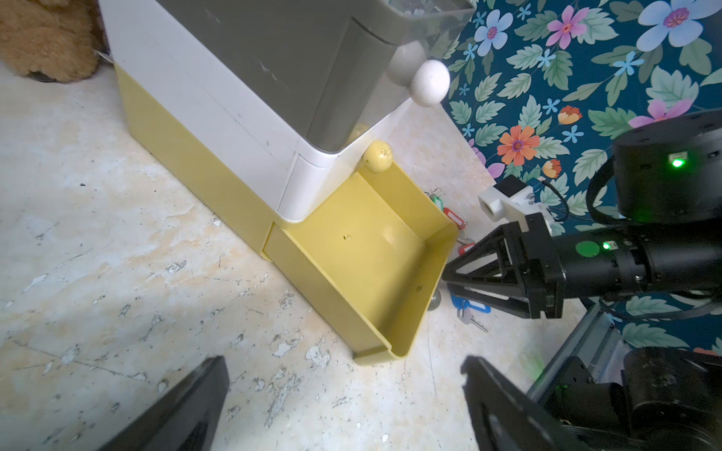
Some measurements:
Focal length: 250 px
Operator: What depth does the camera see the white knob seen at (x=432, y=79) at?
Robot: Roughly 17.4 cm.
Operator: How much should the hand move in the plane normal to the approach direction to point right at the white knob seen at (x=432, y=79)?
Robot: 5.8 cm to the right and 9.5 cm up.
